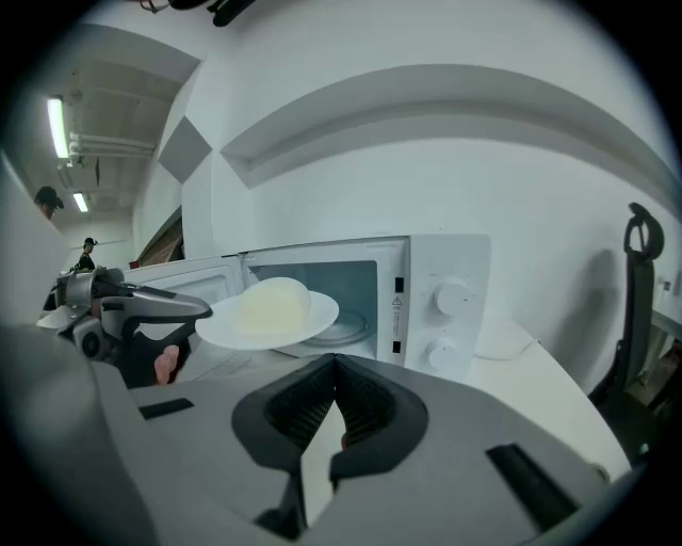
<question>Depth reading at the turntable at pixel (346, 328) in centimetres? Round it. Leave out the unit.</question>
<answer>35</answer>
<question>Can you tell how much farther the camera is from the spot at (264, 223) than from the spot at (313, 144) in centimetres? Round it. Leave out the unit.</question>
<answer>15</answer>
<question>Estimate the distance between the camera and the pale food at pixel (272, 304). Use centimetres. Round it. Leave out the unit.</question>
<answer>15</answer>
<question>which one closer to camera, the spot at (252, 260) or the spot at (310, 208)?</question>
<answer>spot at (252, 260)</answer>
